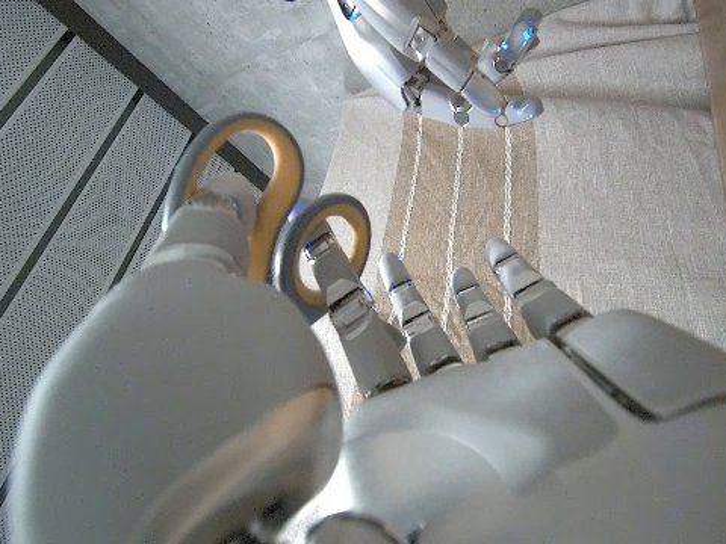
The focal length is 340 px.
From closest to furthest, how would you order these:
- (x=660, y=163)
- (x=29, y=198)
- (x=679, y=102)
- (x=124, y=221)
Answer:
(x=660, y=163)
(x=679, y=102)
(x=29, y=198)
(x=124, y=221)

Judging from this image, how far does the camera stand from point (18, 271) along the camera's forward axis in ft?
3.314

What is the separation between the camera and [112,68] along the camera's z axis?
1234 millimetres

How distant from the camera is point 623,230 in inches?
19.09

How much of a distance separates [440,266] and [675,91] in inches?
20.13

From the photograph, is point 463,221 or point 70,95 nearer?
point 463,221

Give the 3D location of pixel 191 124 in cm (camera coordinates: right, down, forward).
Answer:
(-65.2, -52.3, 140.6)

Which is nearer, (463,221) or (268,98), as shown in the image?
(463,221)

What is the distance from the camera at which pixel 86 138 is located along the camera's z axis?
3.783 ft

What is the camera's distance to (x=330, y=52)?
3.365 feet

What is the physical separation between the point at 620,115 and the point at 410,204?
0.418m

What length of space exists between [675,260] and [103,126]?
59.96 inches

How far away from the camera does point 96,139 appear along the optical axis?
3.834 ft

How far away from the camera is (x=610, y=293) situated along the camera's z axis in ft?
1.514

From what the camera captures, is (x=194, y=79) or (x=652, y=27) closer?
(x=652, y=27)

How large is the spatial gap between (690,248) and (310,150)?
1.267 metres

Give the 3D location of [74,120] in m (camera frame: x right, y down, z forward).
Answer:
(-0.854, -0.418, 1.136)

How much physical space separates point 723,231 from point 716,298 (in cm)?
9.4

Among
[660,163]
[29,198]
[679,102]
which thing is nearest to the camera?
[660,163]

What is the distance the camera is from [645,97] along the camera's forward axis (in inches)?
22.90

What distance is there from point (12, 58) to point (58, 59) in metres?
0.100

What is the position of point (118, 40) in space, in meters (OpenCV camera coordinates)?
(-0.795, -0.704, 1.238)

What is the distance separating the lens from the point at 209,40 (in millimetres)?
1122
